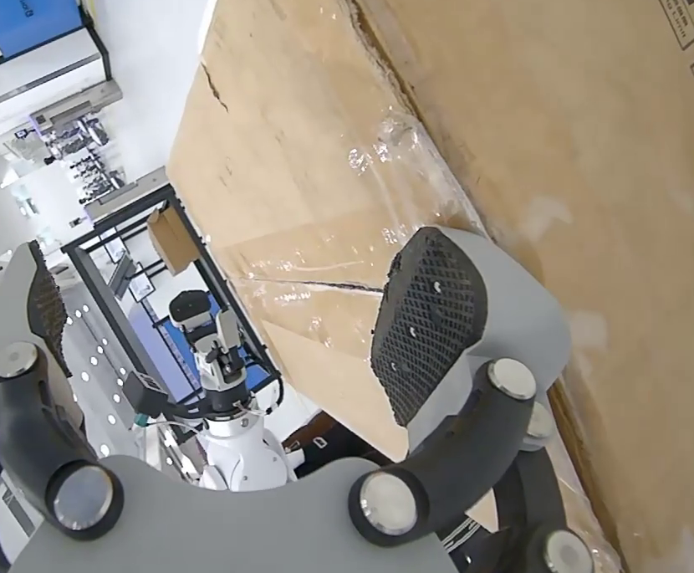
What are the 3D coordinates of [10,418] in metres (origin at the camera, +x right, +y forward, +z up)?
(-0.059, 0.062, -0.025)

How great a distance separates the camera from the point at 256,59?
11.8 centimetres

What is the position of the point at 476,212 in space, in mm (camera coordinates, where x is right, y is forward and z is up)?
(30, 100, 18)

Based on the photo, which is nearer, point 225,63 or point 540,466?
point 540,466

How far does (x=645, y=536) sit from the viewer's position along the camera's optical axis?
5.56 inches

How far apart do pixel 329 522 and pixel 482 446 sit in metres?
0.029

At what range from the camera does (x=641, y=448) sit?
0.434 ft

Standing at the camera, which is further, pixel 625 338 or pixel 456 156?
pixel 625 338

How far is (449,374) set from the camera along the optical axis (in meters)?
0.088

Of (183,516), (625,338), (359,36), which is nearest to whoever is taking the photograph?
(183,516)

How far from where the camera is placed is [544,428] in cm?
8.9

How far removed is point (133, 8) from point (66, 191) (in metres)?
3.067

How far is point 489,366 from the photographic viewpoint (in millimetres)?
83

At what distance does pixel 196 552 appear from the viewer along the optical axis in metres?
0.055

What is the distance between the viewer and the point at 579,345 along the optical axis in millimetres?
120

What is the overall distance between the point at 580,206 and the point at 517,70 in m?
0.039

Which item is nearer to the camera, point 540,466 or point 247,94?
point 540,466

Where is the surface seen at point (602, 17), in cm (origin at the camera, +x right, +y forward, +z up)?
(7.0, 10.8, 7.2)

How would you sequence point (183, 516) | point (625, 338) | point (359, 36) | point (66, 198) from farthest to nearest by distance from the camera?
1. point (66, 198)
2. point (625, 338)
3. point (359, 36)
4. point (183, 516)

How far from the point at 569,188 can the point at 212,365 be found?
0.442m

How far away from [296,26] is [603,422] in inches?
5.37

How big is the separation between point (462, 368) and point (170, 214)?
4.289 ft

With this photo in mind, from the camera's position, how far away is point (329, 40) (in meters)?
0.091
